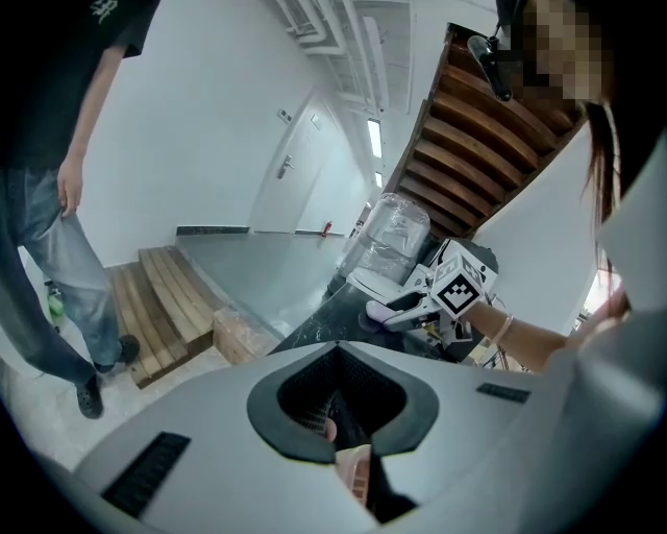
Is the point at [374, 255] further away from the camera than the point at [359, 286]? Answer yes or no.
yes
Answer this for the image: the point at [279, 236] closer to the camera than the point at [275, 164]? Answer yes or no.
no
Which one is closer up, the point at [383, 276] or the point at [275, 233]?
point at [383, 276]
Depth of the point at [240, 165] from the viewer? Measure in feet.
4.2
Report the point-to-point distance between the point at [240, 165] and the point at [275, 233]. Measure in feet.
4.2
